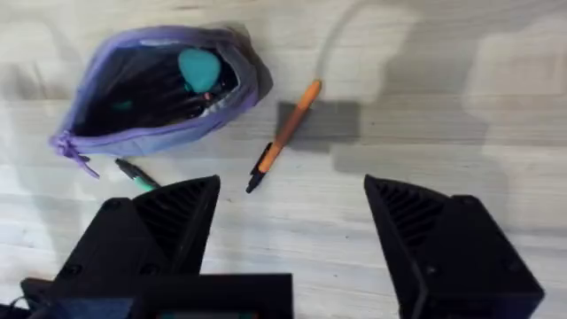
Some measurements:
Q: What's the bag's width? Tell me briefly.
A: Maybe 0.097 metres.
